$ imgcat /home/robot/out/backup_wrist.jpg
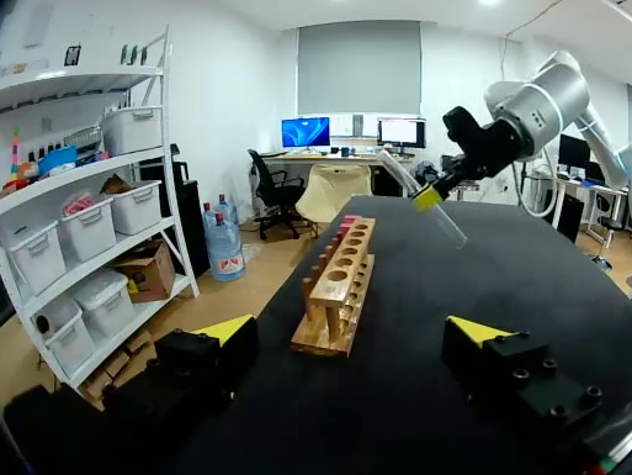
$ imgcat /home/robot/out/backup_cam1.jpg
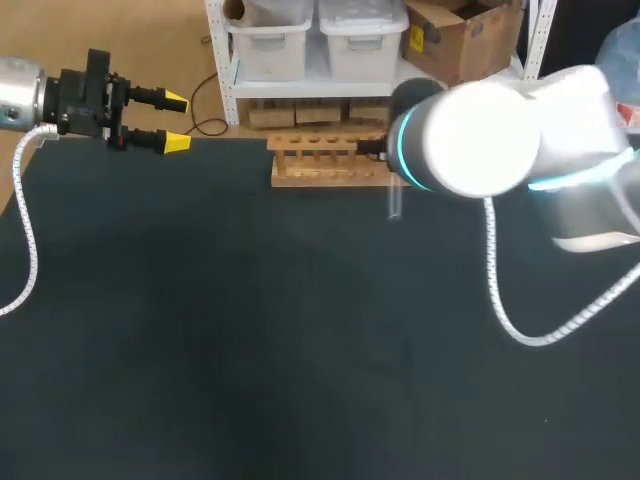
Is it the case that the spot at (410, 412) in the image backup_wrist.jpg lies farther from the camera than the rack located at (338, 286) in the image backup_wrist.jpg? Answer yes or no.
no

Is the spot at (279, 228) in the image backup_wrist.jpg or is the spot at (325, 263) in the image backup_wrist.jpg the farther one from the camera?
the spot at (279, 228) in the image backup_wrist.jpg

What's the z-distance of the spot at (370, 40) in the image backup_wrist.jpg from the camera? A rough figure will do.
2.3 metres

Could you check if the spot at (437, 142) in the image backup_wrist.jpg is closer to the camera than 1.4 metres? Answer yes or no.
no

